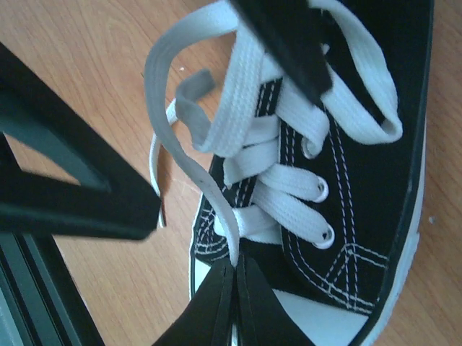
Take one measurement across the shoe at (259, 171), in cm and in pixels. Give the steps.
True size ~ 13.9 cm
Edges: (152, 170), (424, 174)
Apparent size = sqrt((424 - 152)**2 + (174 - 170)**2) = 272 px
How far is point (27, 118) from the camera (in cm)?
7.0
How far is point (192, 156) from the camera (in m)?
0.164
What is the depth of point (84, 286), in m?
0.196
